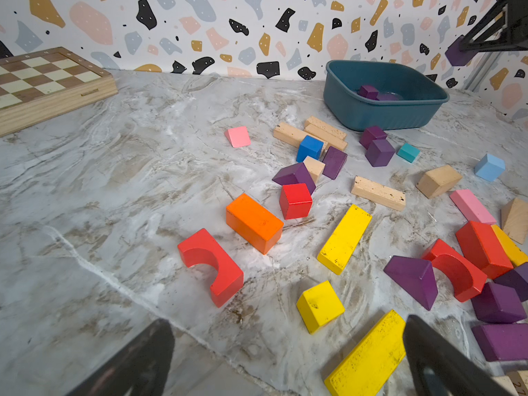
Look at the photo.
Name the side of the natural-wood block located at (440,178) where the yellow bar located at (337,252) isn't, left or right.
right
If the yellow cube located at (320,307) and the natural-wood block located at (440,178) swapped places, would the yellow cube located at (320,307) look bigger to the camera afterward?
no
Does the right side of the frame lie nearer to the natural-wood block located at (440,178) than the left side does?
yes
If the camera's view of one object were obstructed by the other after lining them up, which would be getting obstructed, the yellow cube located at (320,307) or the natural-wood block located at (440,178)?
the natural-wood block
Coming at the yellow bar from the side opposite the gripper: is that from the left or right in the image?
right
